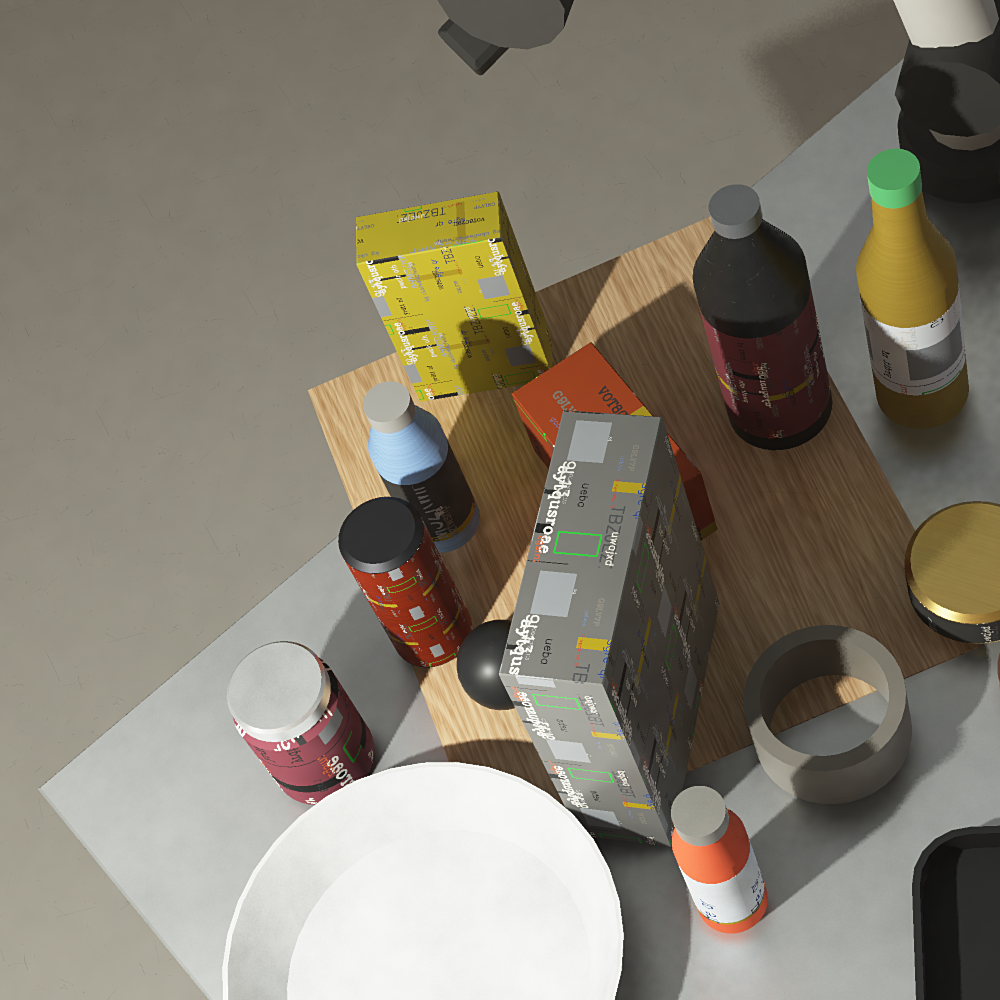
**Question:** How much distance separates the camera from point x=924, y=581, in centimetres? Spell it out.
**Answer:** one hundred forty-one centimetres

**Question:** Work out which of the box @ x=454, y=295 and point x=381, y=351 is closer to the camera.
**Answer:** the box @ x=454, y=295

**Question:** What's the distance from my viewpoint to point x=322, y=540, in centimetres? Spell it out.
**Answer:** two hundred fifty-five centimetres

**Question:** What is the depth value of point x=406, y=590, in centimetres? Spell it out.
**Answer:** one hundred forty-one centimetres

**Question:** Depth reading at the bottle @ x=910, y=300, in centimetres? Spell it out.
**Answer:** one hundred thirty-nine centimetres

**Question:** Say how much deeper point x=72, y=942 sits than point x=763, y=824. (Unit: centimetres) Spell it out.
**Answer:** ninety-eight centimetres

